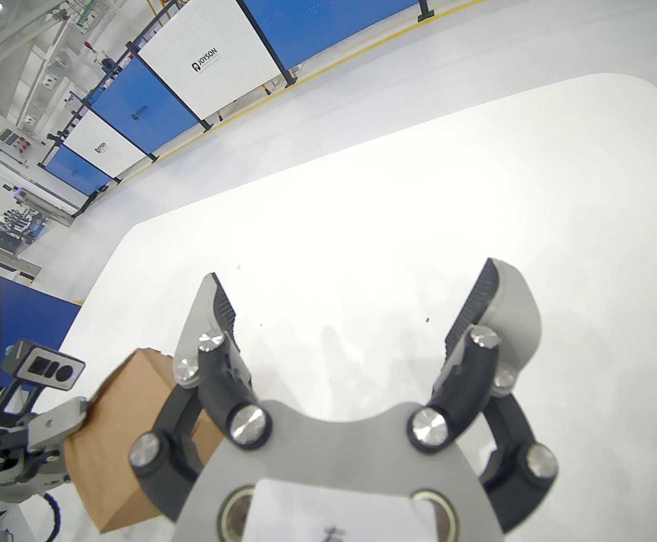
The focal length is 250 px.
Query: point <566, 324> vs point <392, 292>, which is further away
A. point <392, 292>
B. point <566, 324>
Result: A. point <392, 292>
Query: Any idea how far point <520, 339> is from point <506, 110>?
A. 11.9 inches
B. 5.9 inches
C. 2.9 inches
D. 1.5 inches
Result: A. 11.9 inches
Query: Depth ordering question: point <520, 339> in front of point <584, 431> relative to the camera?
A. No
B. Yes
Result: B. Yes
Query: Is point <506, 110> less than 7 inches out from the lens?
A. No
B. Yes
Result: A. No
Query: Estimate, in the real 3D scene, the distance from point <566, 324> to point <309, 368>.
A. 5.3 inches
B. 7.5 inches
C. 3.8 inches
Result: B. 7.5 inches
